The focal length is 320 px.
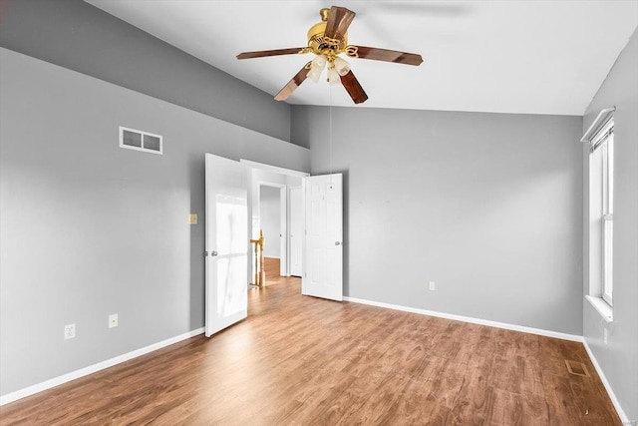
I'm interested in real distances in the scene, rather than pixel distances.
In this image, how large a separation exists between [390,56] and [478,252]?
299cm

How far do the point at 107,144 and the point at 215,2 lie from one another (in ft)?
5.31

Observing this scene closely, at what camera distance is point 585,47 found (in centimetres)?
227

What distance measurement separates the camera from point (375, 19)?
2508 mm

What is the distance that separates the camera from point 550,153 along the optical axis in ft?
12.4

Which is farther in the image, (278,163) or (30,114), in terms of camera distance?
(278,163)

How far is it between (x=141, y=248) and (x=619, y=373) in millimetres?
4080

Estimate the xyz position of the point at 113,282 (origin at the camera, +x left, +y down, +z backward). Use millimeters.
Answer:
(1917, 650, -3002)

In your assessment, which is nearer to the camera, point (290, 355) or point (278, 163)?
point (290, 355)

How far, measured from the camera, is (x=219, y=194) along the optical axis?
3887 millimetres

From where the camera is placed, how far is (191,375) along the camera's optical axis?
2781 millimetres

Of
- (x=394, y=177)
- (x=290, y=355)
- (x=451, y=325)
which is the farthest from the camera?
(x=394, y=177)

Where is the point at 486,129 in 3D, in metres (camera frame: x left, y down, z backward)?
(-2.17, -1.08, -4.16)

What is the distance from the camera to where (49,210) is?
2615mm

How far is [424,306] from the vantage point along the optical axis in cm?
462

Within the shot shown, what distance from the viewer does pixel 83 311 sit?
9.16ft

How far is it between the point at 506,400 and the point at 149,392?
276 cm

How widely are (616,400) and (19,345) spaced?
4.40 meters

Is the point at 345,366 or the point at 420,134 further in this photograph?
the point at 420,134

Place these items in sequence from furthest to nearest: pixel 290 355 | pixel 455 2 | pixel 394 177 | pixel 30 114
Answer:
pixel 394 177, pixel 290 355, pixel 30 114, pixel 455 2

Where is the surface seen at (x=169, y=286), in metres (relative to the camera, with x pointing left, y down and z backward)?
(1.62, 0.80, -3.50)

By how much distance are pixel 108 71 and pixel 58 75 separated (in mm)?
850

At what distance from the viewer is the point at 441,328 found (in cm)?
402
